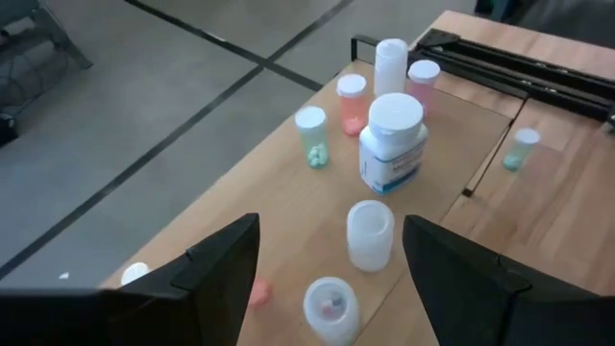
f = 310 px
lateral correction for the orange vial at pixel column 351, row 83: right
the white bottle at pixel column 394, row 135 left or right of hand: right
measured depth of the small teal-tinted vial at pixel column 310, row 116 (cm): 27.2
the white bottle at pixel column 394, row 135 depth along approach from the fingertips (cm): 12.5
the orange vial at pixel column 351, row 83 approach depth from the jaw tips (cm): 20.5
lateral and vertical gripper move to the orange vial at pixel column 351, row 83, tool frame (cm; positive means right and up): (2.8, 3.7)
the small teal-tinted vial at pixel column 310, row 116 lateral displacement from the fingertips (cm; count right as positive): -1.0
